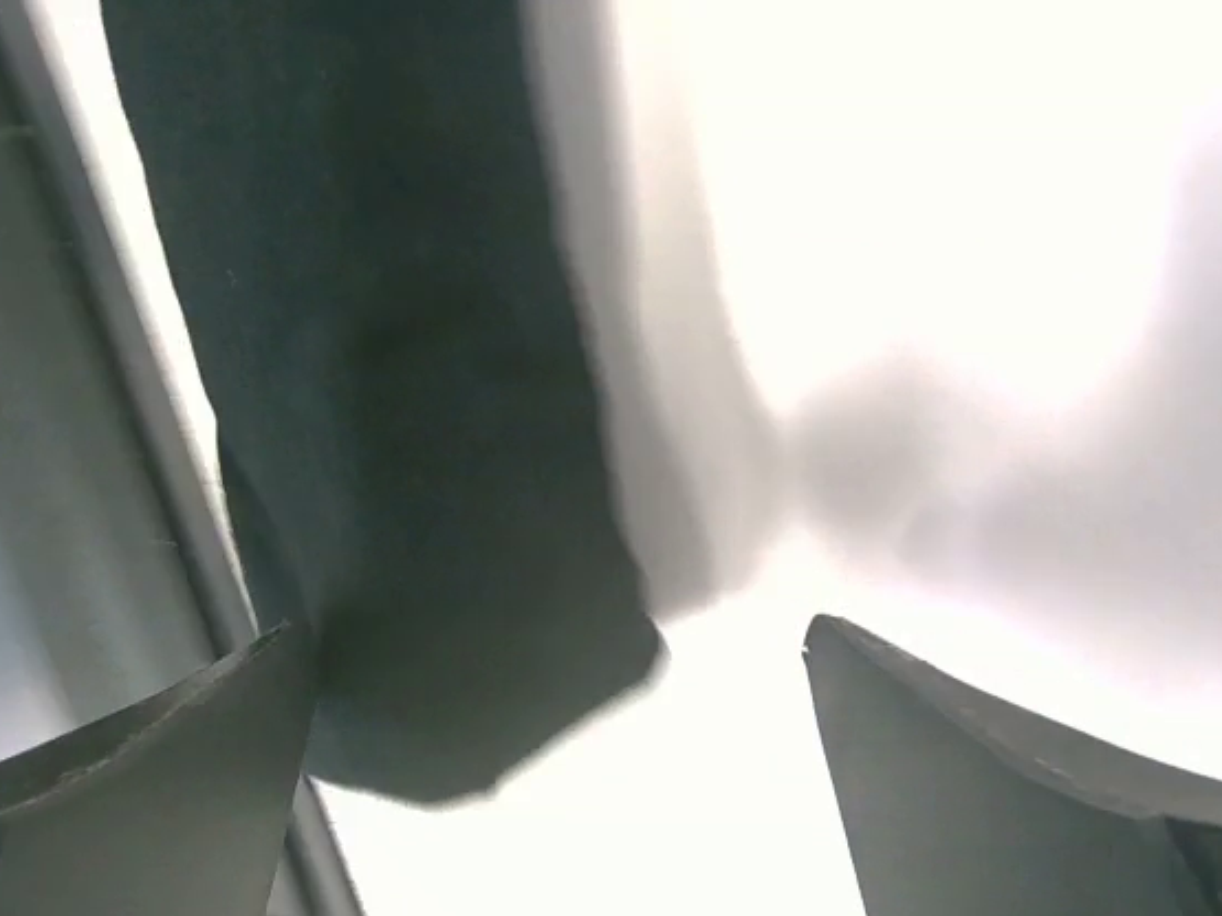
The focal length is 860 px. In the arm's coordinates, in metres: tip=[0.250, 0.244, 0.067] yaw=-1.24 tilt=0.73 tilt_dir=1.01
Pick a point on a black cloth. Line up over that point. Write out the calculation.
Black cloth: at (342, 153)
Going straight down, the gripper lands at: (678, 551)
Gap right in the picture ≈ -0.054 m
Gap up in the picture ≈ 0.082 m
Picture right, in the arm's axes = (cos(yaw), sin(yaw)) = (cos(-1.24), sin(-1.24)) = (0.325, -0.946)
Picture up, in the arm's axes = (-sin(yaw), cos(yaw)) = (0.946, 0.325)
Move = gap right × picture right + gap up × picture up = -0.054 × (0.325, -0.946) + 0.082 × (0.946, 0.325) = (0.060, 0.078) m
Goal = tip + move = (0.250, 0.244) + (0.060, 0.078) = (0.310, 0.322) m
Distance to move = √(0.060² + 0.078²) = 0.098 m
Lined up already (within 0.02 m)? 0.098 ≥ 0.02, so no
